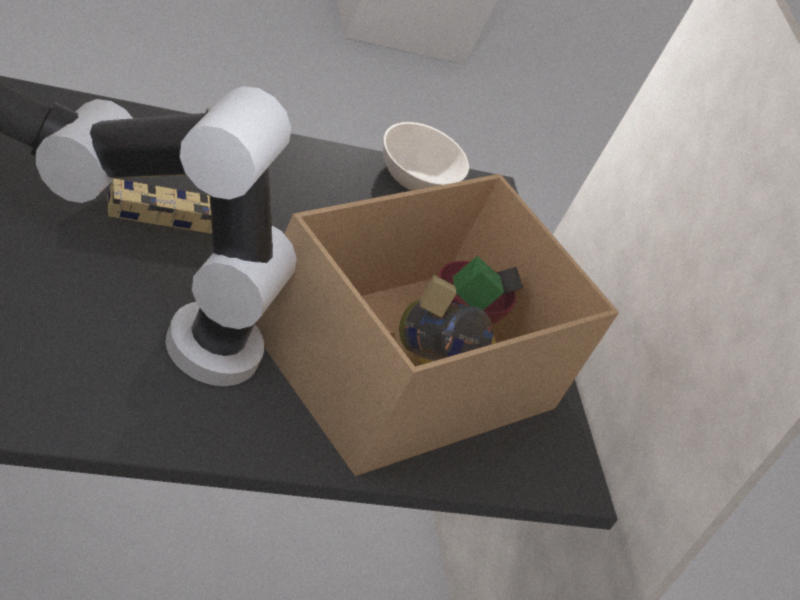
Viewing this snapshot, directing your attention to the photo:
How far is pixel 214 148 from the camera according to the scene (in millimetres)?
1929

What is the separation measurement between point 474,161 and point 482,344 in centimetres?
204.0

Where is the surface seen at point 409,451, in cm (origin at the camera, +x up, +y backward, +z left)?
(-21.4, -218.3, -1.3)

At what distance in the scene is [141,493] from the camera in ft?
9.84

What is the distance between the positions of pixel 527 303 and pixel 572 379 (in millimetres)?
138

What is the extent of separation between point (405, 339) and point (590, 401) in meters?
0.56

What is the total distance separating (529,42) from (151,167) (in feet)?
9.43

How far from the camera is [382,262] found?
2359 mm

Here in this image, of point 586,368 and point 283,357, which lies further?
point 586,368

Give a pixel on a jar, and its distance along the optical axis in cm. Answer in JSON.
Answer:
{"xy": [444, 331], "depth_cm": 217.7}

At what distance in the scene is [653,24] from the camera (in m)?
5.14

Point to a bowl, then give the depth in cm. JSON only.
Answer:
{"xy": [423, 156], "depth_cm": 270.0}

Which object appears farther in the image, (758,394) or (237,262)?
(758,394)

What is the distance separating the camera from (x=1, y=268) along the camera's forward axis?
2.16 m

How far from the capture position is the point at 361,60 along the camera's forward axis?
4340mm

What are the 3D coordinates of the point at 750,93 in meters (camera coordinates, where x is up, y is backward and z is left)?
(0.317, -2.374, -0.538)

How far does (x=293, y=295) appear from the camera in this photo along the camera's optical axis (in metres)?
2.17

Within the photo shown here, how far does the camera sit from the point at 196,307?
2201mm

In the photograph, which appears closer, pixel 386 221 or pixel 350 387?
pixel 350 387
